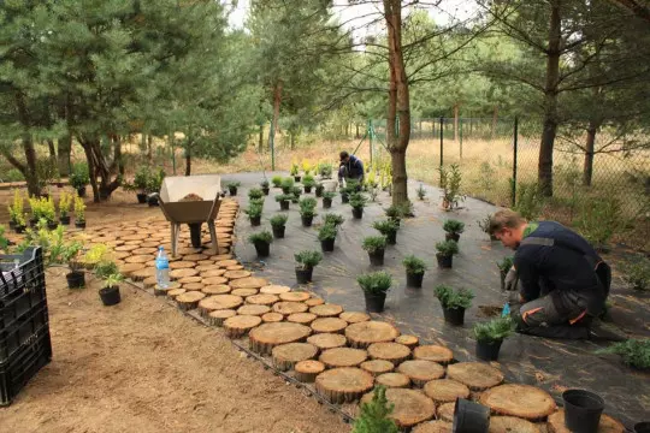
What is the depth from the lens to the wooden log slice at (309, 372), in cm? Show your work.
Edge pixels: (294, 367), (325, 367)
Physical span across the view ≈ 19.2 cm
Apparent span = 325 - 294 = 31 px
Focal length ≈ 500 px
Distance = focal length · physical span / apparent span = 500 · 19.2 / 31 = 309.7 cm
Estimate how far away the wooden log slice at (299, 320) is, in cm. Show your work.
Edge pixels: (288, 315), (314, 320)
Physical span across the view ≈ 19.7 cm
Apparent span = √((314 - 288)² + (320 - 315)²) = 26 px
Distance = focal length · physical span / apparent span = 500 · 19.7 / 26 = 378.8 cm
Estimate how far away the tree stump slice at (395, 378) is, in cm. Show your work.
Edge pixels: (375, 380), (410, 380)
Physical span across the view ≈ 20.2 cm
Apparent span = 410 - 375 = 35 px
Distance = focal length · physical span / apparent span = 500 · 20.2 / 35 = 288.6 cm
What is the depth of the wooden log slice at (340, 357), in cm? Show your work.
Edge pixels: (318, 358), (367, 355)
Physical span across the view ≈ 31.7 cm
Apparent span = √((367 - 318)² + (358 - 355)²) = 49 px
Distance = focal length · physical span / apparent span = 500 · 31.7 / 49 = 323.5 cm
